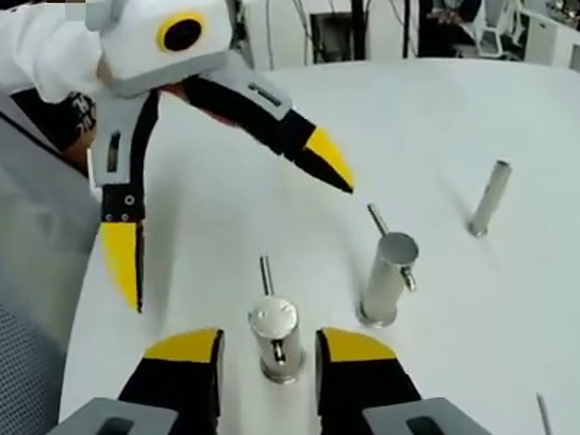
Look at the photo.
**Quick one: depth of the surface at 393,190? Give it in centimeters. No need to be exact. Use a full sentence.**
In camera coordinates, the surface at 393,190 has a depth of 25 cm.

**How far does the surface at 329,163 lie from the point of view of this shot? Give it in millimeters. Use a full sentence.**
The estimated depth of the surface at 329,163 from the camera is 201 mm.

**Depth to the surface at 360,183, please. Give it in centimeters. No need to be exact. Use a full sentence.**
The camera sees the surface at 360,183 at a depth of 26 cm.

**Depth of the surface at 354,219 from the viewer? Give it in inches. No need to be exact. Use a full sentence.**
Measured from the camera, the surface at 354,219 is 9 in away.

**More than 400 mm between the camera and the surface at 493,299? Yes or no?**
No.

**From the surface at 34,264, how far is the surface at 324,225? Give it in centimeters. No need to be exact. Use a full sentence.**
The straight-line distance between the surface at 34,264 and the surface at 324,225 is 24 cm.

